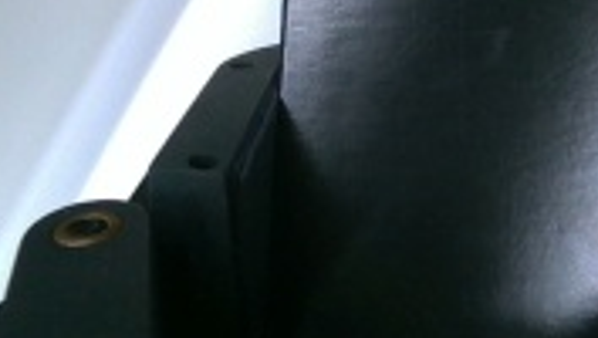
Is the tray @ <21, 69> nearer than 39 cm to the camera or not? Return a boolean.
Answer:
true
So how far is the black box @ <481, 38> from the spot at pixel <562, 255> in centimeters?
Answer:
2.9 cm
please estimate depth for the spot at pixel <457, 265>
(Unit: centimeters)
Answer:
9.0 cm
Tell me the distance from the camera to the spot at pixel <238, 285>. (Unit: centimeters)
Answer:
8.3 cm
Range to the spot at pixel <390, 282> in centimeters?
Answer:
9.1 cm
